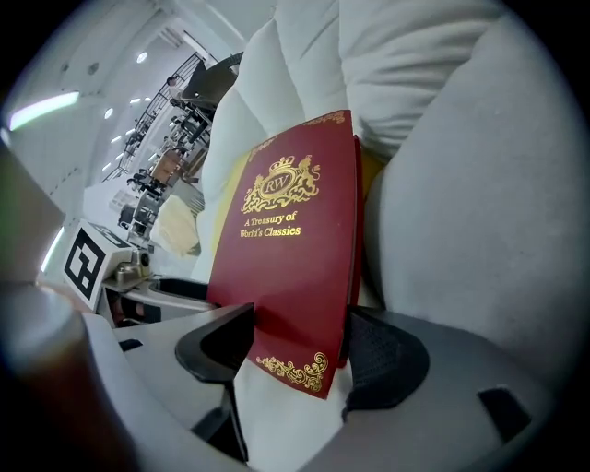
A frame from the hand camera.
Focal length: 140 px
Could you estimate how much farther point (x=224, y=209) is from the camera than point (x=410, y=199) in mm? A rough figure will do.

258

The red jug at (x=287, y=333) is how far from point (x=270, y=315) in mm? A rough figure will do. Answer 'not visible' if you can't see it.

not visible

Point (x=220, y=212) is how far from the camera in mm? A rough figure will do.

351

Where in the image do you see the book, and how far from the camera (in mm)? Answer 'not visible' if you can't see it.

(x=286, y=241), 103 mm

